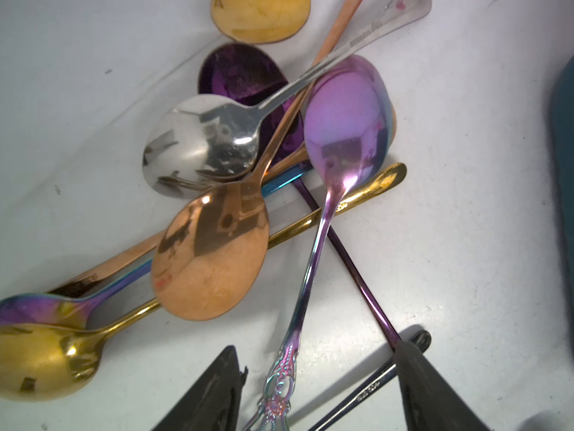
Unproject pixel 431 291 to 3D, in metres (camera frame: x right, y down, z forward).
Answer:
(0.084, 0.042, 0.132)

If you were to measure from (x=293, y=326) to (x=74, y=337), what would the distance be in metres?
0.087

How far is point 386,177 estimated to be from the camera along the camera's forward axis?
118 millimetres

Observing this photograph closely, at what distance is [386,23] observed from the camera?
117 mm

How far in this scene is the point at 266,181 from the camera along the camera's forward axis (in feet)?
0.371

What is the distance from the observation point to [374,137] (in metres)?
0.101

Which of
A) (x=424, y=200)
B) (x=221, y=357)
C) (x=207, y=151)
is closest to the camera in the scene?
(x=221, y=357)

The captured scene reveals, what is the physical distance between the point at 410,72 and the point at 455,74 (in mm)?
27

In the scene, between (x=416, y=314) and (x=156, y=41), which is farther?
(x=416, y=314)

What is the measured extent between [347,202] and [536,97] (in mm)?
133

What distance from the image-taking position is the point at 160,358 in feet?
0.395

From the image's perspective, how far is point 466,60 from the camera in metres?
0.123

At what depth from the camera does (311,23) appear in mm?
114

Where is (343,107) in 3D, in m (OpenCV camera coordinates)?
(0.024, -0.042, 0.100)

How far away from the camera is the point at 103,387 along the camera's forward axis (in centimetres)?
11.9

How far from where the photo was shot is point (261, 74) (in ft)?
0.350

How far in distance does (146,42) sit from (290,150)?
73 millimetres

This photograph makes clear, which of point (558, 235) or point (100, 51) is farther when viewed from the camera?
point (558, 235)

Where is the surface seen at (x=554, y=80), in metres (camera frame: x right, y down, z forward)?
(0.162, -0.077, 0.129)

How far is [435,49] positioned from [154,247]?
0.167 meters

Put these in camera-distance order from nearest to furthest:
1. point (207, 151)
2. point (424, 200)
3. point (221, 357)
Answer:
point (221, 357), point (207, 151), point (424, 200)

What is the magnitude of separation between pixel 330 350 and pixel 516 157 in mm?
152

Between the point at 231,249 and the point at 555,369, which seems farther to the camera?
the point at 555,369
